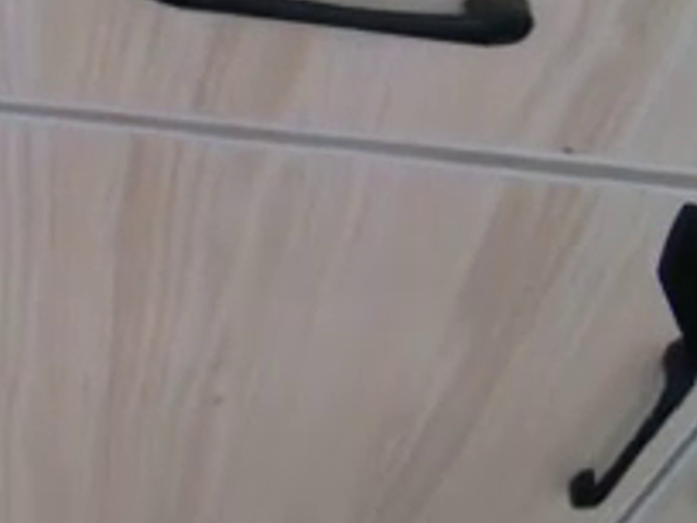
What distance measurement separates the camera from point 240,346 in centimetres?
48.9

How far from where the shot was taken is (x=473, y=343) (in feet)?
1.62

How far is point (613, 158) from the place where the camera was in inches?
16.46

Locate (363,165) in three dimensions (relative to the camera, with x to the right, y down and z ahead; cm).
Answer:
(0.5, -3.3, 41.1)

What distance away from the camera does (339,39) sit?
0.37 meters

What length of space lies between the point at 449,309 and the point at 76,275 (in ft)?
0.49

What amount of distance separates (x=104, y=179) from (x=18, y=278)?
0.226 feet

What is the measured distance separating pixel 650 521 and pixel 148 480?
0.837ft

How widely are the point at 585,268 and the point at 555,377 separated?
0.07 metres

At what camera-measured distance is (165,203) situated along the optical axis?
42.0cm

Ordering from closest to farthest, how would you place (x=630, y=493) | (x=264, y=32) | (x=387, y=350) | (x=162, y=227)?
(x=264, y=32) < (x=162, y=227) < (x=387, y=350) < (x=630, y=493)

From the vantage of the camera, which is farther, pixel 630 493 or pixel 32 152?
pixel 630 493

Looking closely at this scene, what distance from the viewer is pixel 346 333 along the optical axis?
486mm

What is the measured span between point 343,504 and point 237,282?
18.5 centimetres

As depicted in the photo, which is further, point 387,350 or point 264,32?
point 387,350

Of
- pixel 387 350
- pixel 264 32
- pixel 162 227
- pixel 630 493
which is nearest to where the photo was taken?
pixel 264 32

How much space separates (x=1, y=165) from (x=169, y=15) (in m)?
0.09

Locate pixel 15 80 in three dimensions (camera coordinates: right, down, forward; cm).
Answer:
(-10.8, -5.9, 37.1)

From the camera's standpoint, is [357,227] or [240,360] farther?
[240,360]

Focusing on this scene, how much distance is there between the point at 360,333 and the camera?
48.6 cm

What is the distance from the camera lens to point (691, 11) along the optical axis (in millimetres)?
371

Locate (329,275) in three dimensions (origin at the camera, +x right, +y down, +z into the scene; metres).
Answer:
(-0.007, 0.006, 0.457)

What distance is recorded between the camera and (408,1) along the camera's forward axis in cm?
35.9
